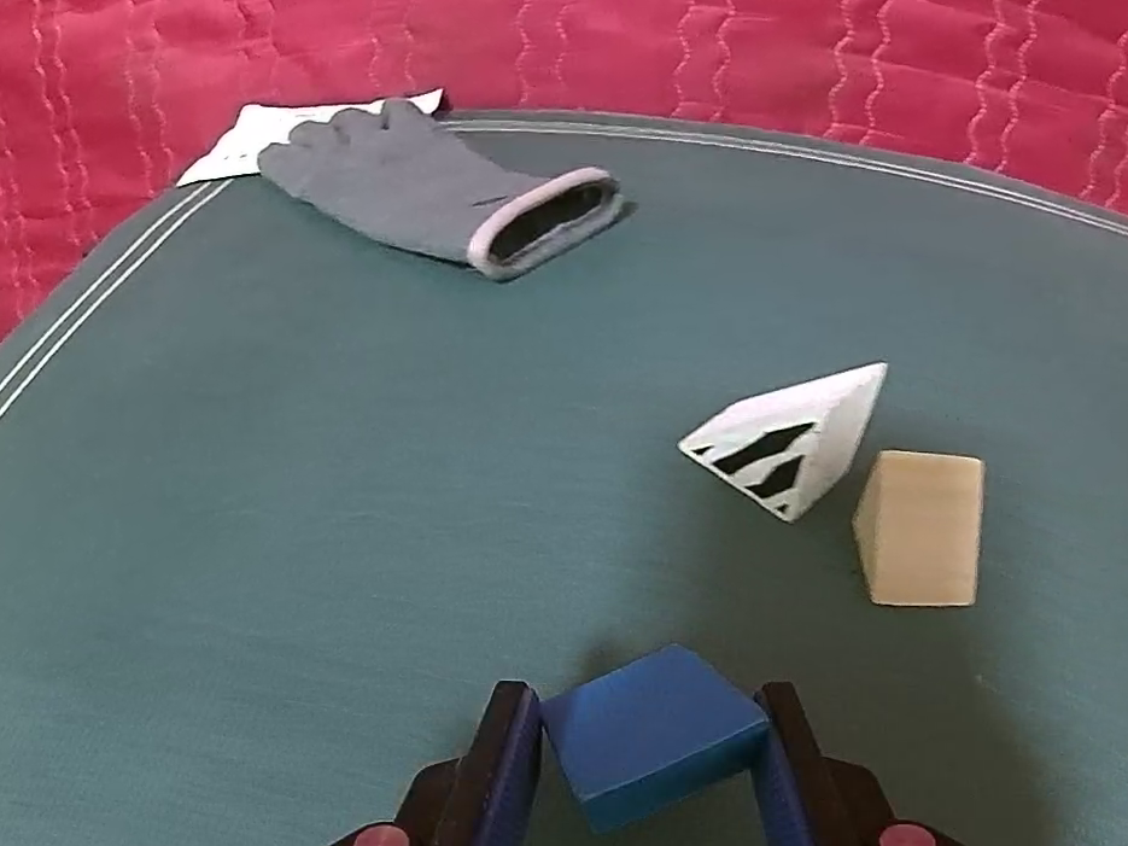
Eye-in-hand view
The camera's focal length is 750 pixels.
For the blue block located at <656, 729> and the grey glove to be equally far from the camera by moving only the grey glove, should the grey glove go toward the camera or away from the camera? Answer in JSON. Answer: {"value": "toward the camera"}
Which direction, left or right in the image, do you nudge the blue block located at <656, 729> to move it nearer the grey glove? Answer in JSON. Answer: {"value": "left"}
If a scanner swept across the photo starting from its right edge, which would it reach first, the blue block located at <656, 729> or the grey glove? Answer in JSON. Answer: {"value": "the blue block"}
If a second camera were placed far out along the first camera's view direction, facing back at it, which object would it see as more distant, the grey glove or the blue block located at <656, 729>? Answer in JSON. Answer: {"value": "the blue block"}
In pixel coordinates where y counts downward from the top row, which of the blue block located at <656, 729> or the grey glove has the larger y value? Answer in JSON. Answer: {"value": "the blue block"}
